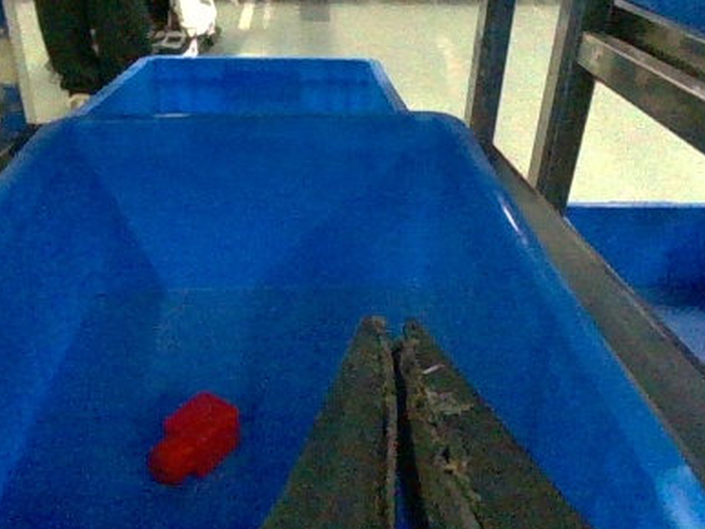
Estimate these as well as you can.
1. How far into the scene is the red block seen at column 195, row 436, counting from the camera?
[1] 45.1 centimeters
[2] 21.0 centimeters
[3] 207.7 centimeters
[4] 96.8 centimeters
1
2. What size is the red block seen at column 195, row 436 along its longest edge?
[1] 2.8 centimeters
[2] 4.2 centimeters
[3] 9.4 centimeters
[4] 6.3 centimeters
4
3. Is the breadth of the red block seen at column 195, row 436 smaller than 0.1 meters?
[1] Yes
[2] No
1
